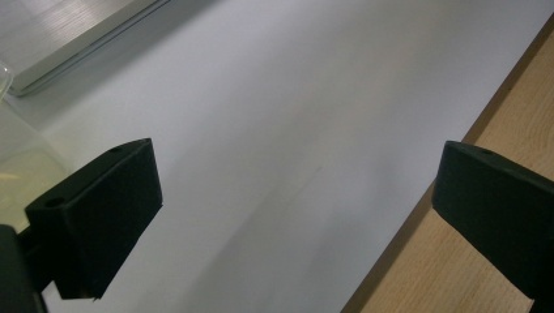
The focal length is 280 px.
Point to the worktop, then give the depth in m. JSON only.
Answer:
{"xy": [275, 131], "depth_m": 0.158}

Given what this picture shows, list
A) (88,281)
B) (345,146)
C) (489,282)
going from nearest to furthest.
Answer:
1. (88,281)
2. (489,282)
3. (345,146)

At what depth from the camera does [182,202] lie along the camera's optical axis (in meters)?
0.144

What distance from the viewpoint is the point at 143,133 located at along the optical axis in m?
0.172

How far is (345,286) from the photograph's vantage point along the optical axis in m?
0.114

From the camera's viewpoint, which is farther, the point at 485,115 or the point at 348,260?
the point at 485,115

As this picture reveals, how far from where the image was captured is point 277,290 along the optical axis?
4.59 inches

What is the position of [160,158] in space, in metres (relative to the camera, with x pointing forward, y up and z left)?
(0.160, -0.001, 0.066)

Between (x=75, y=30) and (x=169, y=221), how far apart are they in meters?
0.181

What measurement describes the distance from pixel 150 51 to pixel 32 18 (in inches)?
4.58

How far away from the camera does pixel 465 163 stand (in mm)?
75

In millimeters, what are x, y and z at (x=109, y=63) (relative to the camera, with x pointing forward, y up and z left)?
(214, 71, 127)

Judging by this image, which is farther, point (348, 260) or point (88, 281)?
point (348, 260)

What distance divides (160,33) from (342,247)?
210mm

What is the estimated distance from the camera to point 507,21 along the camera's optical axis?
6.93 inches

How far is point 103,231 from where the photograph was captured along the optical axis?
67 mm

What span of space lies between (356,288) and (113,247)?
0.293 feet

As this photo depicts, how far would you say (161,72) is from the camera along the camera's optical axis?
0.199m
